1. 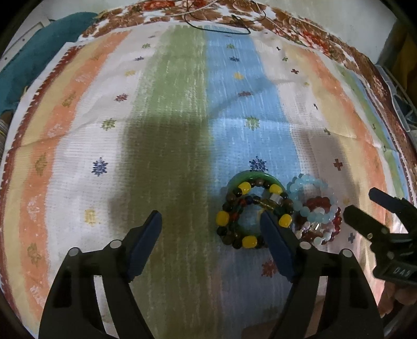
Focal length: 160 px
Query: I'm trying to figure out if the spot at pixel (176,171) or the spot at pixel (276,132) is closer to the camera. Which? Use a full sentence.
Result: The nearer to the camera, of the spot at pixel (176,171) and the spot at pixel (276,132), is the spot at pixel (176,171).
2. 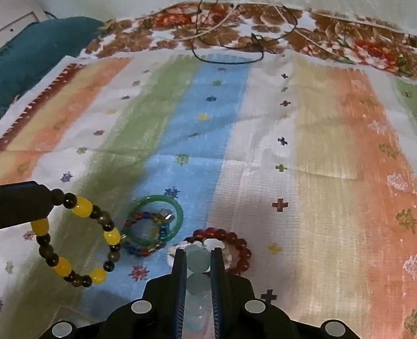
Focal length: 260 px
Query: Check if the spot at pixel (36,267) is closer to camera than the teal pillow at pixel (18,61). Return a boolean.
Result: true
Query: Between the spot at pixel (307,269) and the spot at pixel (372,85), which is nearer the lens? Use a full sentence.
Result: Between the spot at pixel (307,269) and the spot at pixel (372,85), the nearer to the camera turns out to be the spot at pixel (307,269).
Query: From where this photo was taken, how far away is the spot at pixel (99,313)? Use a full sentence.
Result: The camera depth at the spot at pixel (99,313) is 228 mm.
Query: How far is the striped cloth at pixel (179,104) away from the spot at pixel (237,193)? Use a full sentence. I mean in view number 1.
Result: A straight line from the striped cloth at pixel (179,104) to the spot at pixel (237,193) would be 139 mm long.
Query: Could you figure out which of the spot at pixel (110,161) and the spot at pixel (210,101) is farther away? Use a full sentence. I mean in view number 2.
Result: Between the spot at pixel (110,161) and the spot at pixel (210,101), the one lying at greater depth is the spot at pixel (210,101).
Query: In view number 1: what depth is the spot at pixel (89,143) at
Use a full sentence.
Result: Measured from the camera, the spot at pixel (89,143) is 166 mm away.
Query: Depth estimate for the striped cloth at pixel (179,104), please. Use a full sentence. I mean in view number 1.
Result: The z-distance from the camera to the striped cloth at pixel (179,104) is 203 mm.
